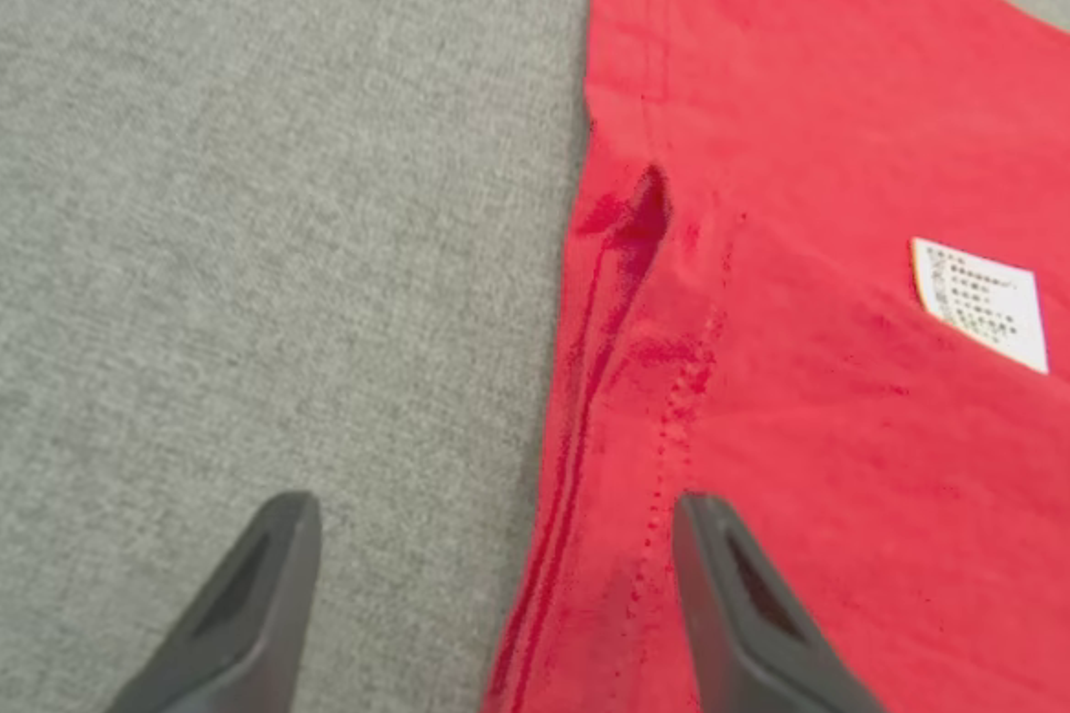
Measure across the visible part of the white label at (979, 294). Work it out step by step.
Real size ≈ 2.9 cm
Endpoints: (912, 261), (1042, 326)
Size in pixels = √((1042 - 912)² + (326 - 261)²) = 145 px
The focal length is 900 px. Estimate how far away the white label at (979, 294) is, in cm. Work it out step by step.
Distance from the camera = focal length · real size / size in pixels = 900 · 2.9 / 145 = 18.0 cm
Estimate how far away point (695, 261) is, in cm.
15.0
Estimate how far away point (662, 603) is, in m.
0.13
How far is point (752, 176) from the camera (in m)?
0.17
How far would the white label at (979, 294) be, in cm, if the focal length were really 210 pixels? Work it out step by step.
Distance from the camera = focal length · real size / size in pixels = 210 · 2.9 / 145 = 4.2 cm
